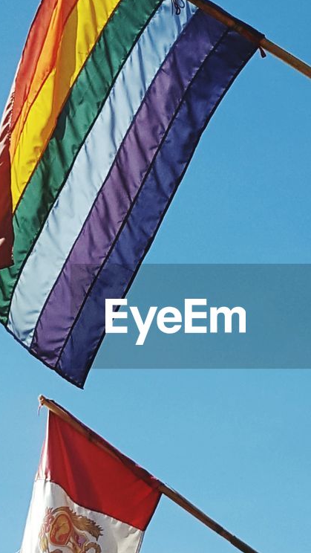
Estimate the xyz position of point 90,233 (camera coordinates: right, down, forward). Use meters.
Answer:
(-0.71, -0.47, 12.92)

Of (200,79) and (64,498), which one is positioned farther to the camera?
(64,498)

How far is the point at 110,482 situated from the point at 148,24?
5.93 meters

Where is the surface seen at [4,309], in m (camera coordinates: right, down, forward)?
(-1.77, 0.39, 13.84)

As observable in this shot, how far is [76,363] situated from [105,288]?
0.97 m

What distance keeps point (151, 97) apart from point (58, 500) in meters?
5.58

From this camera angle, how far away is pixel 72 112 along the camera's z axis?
13.1m

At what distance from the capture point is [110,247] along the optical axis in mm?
12727

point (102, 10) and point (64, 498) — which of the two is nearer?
point (102, 10)

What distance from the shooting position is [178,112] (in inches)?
488

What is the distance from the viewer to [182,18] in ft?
40.6

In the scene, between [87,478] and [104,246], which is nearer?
[104,246]

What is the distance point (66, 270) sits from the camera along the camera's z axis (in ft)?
43.1

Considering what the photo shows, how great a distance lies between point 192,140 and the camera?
12345 mm

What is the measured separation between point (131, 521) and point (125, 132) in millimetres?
5252

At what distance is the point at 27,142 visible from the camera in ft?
43.9

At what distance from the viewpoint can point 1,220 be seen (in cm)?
1326

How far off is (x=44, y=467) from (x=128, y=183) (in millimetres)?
4603

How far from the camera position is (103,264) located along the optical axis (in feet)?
41.8

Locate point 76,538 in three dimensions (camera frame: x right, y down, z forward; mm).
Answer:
(-1017, 3349, 15018)

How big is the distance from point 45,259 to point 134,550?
4224 millimetres
